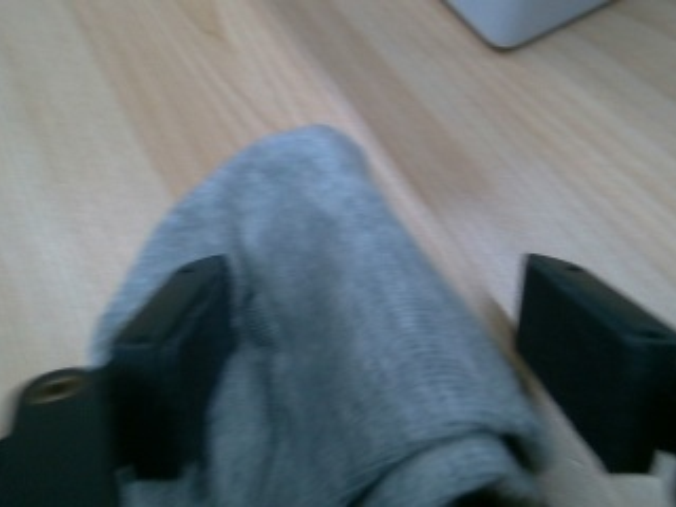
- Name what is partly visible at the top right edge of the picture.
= The rounded corner of a smooth, pale grey object
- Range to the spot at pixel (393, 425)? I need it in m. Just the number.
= 0.072
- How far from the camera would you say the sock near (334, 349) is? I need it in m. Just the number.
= 0.085
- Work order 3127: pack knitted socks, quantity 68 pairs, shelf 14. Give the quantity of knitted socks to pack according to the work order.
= The work order calls for 68 pairs of knitted socks.
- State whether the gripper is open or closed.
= Open
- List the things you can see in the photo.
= Grey knitted fabric item, black gripper fingers, wooden surface, part of a pale grey object
